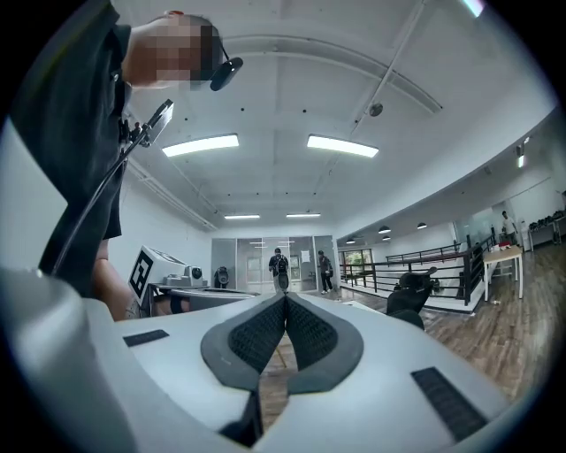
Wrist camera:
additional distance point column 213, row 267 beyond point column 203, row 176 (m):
1.41
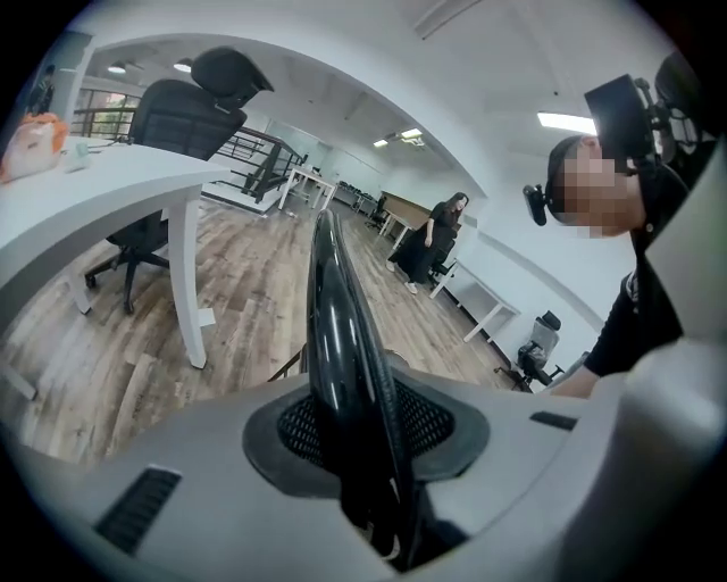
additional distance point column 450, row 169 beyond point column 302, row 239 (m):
1.79
